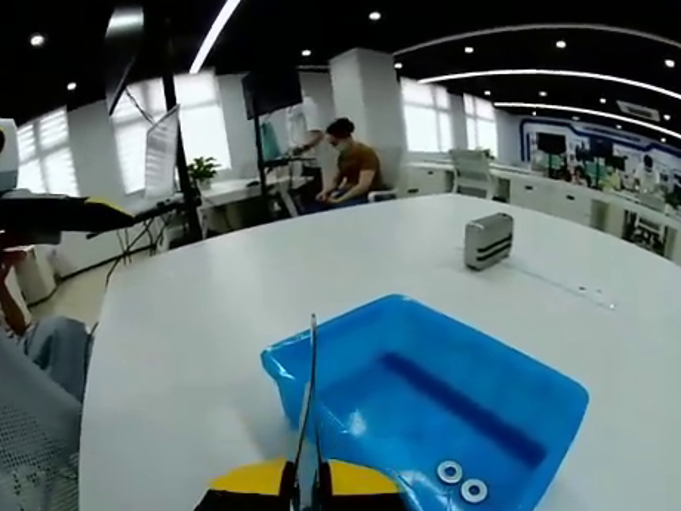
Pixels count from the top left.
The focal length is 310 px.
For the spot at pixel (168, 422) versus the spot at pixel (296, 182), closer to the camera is the spot at pixel (168, 422).
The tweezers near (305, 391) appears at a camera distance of 14.1 centimeters.
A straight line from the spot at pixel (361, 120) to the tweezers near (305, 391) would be 407.5 centimeters long.
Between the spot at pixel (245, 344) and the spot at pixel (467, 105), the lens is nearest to the spot at pixel (245, 344).
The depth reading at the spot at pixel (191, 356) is 26.0 centimeters.
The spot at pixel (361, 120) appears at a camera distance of 377.6 centimeters.
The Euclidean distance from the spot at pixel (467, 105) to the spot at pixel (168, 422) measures 704.7 centimeters.
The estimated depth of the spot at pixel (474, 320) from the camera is 29.9 centimeters.
